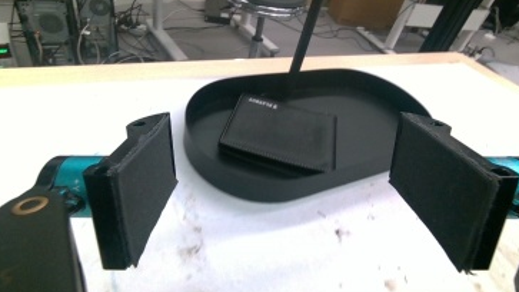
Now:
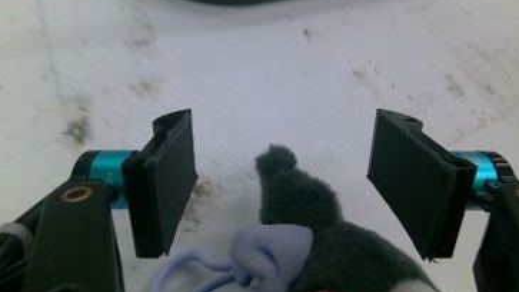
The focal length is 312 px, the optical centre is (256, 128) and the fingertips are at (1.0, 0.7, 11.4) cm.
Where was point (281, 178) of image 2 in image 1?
out of view
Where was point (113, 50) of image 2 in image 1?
[167, 260]
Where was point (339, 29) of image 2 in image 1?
[367, 227]
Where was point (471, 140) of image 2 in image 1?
out of view
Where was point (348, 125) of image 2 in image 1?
out of view
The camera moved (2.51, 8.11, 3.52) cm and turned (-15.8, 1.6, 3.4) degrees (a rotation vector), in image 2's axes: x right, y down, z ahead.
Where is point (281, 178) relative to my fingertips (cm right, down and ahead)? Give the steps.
Same point in image 1: out of view, so can't triangulate
Estimated depth ≈ 15.4 cm
Right of the camera = (x − centre x) × depth ÷ focal length = (281 − 256) × 15.4 ÷ 312 = 1.2 cm
Down from the camera = (y − centre y) × depth ÷ focal length = (178 − 128) × 15.4 ÷ 312 = 2.5 cm
Offset = (right, down, depth) − fingertips = (1.2, 2.5, 15.4) − (1.0, 0.7, 11.4) = (0.2, 1.8, 4.0) cm
Between the fingers? no
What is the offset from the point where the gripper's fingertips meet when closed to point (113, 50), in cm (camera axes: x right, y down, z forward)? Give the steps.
Same point in image 1: (167, 260)
Lens distortion: small
Corrected for the turn = (167, 260) rotated by (15.8, -1.6, -3.4) degrees = (169, 173)
Parallax in y = 173 − 50 = 123 px
Pixels from centre = 173 − 128 = 45 px
Depth = (focal length × move down − pixels from centre × move ahead) ÷ parallax = (312 × 8.11 − 45 × 3.52) ÷ 123 = (2530.32 − 158.4) ÷ 123 = 2371.92 ÷ 123 = 19.3 cm
Right of the camera = (x − centre x) × depth ÷ focal length = (113 − 256) × 19.3 ÷ 312 = -8.8 cm
Down from the camera = (y − centre y) × depth ÷ focal length = (50 − 128) × 19.3 ÷ 312 = -4.8 cm
Offset = (right, down, depth) − fingertips = (-8.8, -4.8, 19.3) − (1.0, 0.7, 11.4) = (-9.8, -5.5, 7.9) cm
Between the fingers? no
